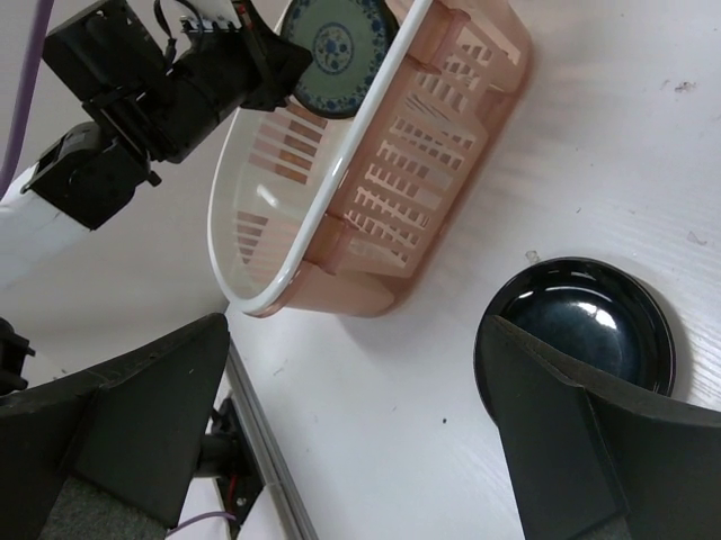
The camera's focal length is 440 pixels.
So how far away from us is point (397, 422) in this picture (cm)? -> Approx. 45.3cm
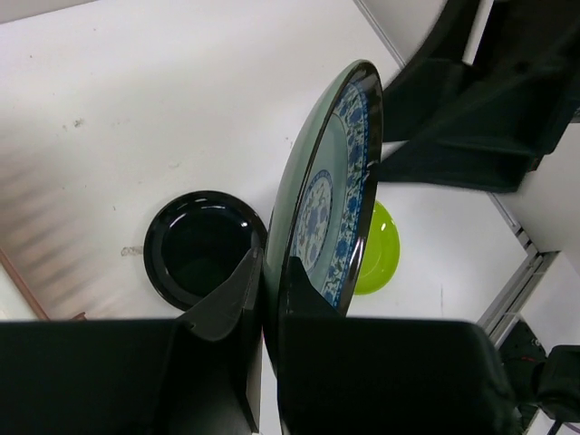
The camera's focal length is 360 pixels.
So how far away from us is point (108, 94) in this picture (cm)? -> Approx. 44.1cm
